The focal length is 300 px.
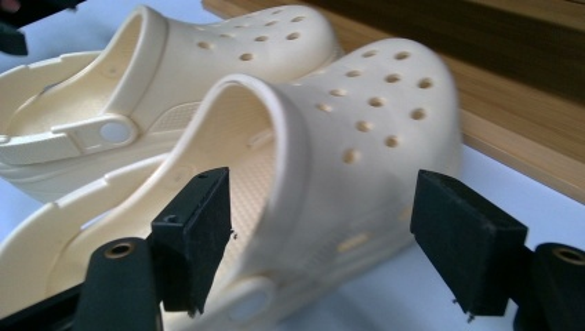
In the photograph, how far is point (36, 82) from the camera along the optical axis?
217mm

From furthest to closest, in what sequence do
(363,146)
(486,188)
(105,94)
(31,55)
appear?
(31,55) → (105,94) → (486,188) → (363,146)

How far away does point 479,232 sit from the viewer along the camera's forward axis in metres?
0.069

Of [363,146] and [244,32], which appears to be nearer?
[363,146]

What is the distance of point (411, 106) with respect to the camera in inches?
6.00

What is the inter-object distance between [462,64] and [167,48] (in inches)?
9.04

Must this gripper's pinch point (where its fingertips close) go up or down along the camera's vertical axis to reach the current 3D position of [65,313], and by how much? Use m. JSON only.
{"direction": "down", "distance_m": 0.022}

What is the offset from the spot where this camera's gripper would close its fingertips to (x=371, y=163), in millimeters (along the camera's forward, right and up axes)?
(23, 27, 7)

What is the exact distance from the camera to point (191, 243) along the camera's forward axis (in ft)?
0.222

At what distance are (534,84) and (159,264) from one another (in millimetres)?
277

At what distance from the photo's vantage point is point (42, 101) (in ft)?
0.704

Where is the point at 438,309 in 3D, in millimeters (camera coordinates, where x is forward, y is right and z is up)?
(151, 74, -73)

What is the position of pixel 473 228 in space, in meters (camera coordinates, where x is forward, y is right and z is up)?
(0.071, 0.043, -0.015)

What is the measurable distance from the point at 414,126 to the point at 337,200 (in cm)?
5.7

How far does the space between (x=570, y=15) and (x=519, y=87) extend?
113mm

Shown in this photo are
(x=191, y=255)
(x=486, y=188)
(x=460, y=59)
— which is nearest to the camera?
(x=191, y=255)

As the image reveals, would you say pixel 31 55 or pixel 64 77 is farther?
pixel 31 55

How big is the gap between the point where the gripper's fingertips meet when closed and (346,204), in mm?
25

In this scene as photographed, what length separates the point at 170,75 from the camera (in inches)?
7.39

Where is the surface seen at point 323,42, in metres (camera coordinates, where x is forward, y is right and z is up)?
(0.202, 0.021, 0.083)

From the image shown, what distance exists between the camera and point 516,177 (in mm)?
187

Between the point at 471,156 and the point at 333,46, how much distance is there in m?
0.120

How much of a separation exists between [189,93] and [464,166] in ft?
0.614

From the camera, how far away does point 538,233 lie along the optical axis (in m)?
0.166

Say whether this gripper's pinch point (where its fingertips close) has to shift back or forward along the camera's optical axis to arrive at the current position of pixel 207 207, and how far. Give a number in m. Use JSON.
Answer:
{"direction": "back", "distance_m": 0.035}

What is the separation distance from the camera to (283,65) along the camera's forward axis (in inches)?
7.73

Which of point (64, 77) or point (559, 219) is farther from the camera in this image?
point (64, 77)
